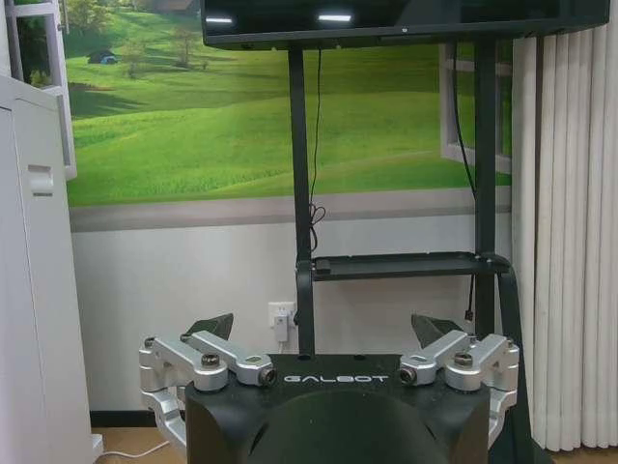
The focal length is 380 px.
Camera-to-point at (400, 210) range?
Estimated at 119.0cm.
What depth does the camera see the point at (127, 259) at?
125.6cm.
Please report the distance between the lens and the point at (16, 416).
That's 80.1cm.
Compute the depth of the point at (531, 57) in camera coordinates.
I'd say 100.2cm.
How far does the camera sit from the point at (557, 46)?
The camera is 98.3cm from the point at (557, 46).
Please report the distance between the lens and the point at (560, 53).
Depth: 98.3cm.
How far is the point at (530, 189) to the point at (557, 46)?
The distance is about 37.5cm.
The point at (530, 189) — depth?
Estimated at 103.0cm.
